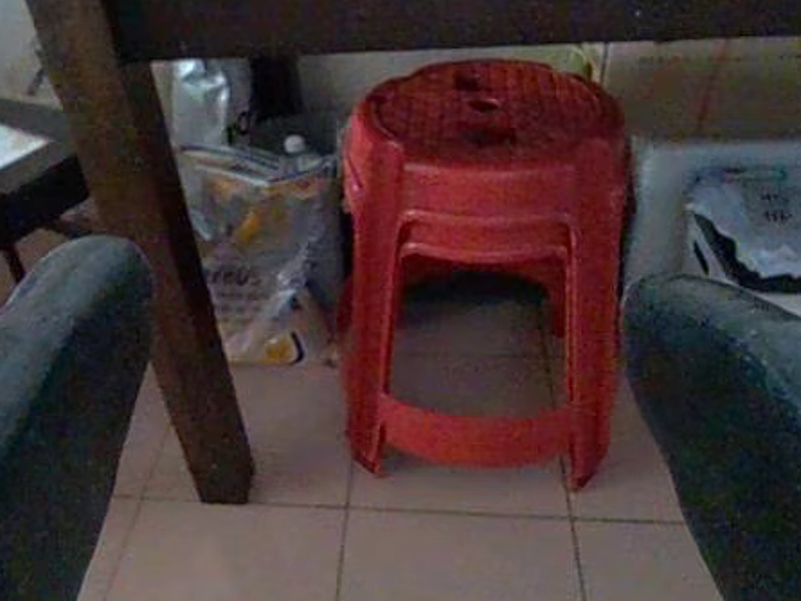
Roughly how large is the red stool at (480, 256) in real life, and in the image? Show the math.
True span ≈ 48.2 cm
Endpoints: (468, 465), (493, 61)
Apparent span = √((493 - 468)² + (465 - 61)²) = 405 px
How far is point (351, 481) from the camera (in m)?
0.968
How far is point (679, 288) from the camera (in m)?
0.092
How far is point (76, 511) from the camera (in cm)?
7.6
